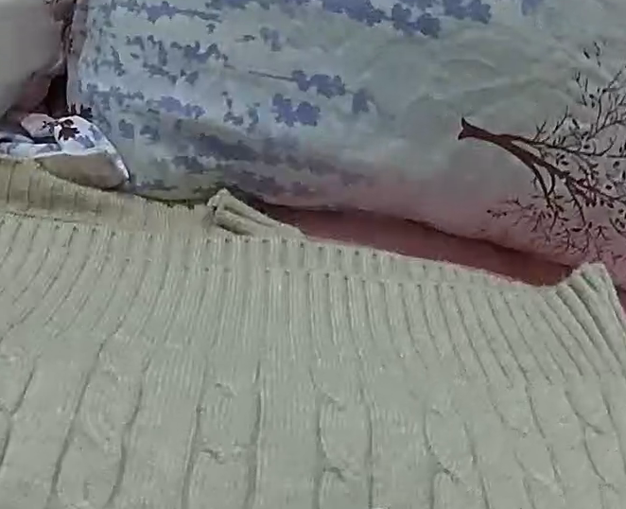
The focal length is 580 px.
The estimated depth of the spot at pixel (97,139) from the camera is 8.5 in.
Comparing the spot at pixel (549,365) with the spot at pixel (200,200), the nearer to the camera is the spot at pixel (549,365).
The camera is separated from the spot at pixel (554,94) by 7.7 in.
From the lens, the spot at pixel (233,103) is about 8.0 in away.
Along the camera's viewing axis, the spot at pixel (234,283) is 7.1 in out.
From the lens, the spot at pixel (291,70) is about 7.8 in away.
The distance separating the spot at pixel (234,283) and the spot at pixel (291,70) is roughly 3.1 in.
